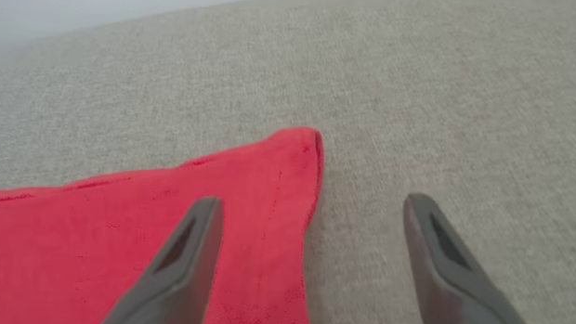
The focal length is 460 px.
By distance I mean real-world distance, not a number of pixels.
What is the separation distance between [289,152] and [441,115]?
0.185 ft

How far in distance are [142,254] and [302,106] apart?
0.076 m

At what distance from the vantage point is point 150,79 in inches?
7.85

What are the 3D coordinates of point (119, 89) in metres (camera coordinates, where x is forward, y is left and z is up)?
(0.200, 0.072, 0.031)

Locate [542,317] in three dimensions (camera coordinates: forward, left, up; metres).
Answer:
(0.110, -0.064, -0.040)

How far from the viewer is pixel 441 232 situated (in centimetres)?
8.7

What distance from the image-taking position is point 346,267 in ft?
0.415

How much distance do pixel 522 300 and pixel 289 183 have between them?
7.6cm

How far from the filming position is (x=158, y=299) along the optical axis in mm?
84

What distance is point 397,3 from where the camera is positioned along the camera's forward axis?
0.212 m

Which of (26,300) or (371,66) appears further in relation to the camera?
(371,66)

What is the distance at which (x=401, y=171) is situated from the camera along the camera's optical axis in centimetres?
14.6

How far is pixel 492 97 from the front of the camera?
162mm

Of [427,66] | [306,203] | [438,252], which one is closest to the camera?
[438,252]

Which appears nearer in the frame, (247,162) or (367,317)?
(367,317)

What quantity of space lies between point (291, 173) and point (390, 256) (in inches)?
1.73

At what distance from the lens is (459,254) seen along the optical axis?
8.2cm
